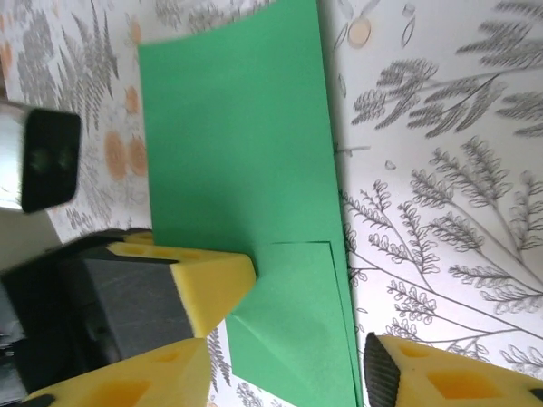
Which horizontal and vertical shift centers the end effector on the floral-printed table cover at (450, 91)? right 0.050 meters / up 0.061 meters
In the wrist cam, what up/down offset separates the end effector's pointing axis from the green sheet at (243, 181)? up 0.017 meters
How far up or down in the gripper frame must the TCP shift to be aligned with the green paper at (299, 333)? down 0.048 meters
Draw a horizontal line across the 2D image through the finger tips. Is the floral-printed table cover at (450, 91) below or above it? above
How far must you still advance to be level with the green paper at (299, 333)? 0.058 meters
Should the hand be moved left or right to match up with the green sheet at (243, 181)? left
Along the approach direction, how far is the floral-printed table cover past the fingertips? 0.045 meters
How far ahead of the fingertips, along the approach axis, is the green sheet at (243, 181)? 0.088 meters
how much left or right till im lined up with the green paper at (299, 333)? right 0.006 meters
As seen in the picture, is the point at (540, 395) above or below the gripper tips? below
